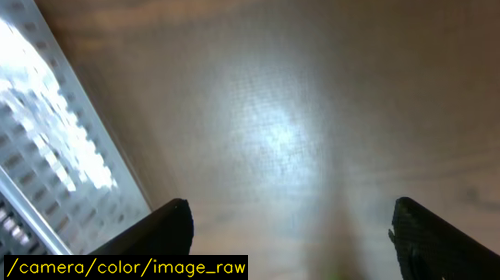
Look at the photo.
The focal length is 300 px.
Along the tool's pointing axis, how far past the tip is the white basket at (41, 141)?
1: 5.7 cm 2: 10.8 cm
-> 2
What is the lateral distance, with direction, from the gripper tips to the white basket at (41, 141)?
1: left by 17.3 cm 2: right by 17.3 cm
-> 1
